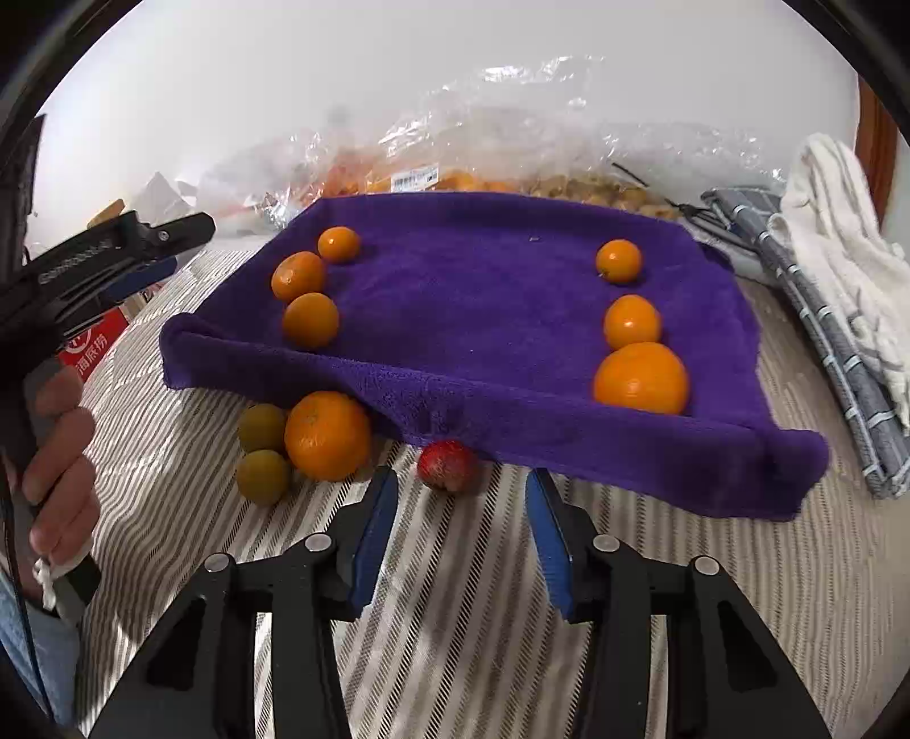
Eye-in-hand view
the small red fruit grasp width	0.9 inches.
